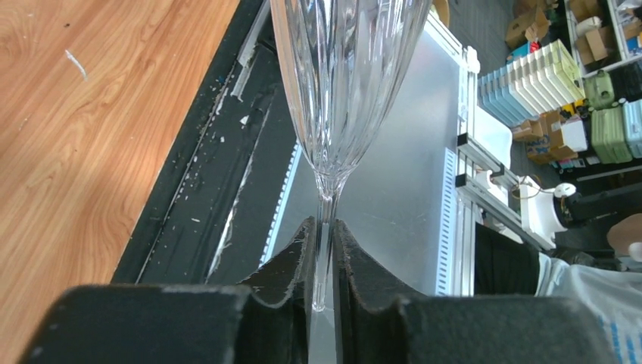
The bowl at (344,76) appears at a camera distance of 9.4 cm.
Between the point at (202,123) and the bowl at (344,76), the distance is 34.3 cm.
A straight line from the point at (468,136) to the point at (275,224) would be 53.0 cm long.
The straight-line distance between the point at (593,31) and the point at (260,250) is 471.0 cm.
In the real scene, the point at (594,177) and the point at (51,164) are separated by 443.2 cm, point to point.
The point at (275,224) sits 42.2 cm from the camera.
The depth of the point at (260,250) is 40.1 cm.
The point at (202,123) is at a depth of 39.7 cm.
